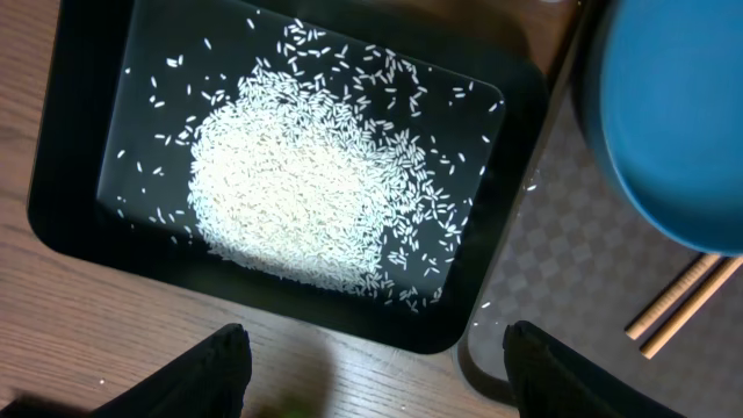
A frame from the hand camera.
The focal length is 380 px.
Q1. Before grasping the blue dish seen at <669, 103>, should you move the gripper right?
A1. yes

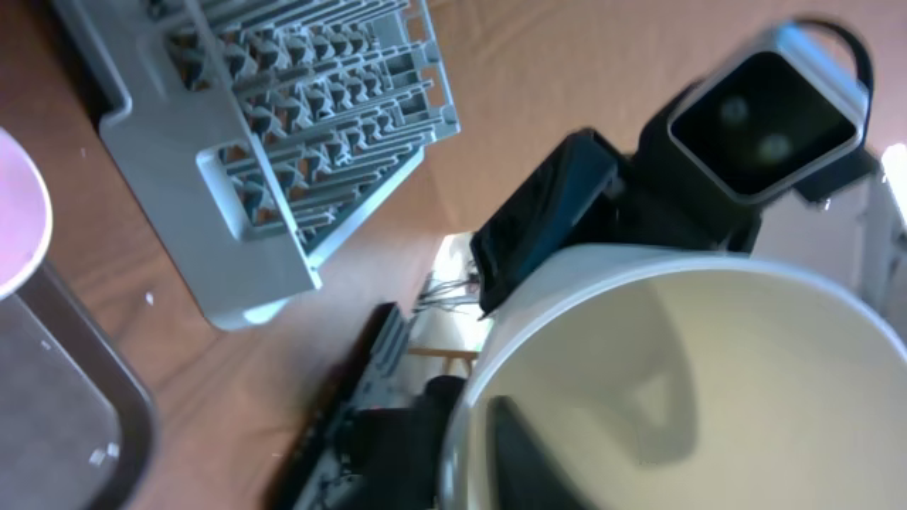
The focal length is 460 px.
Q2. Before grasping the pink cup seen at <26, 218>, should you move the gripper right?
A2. no

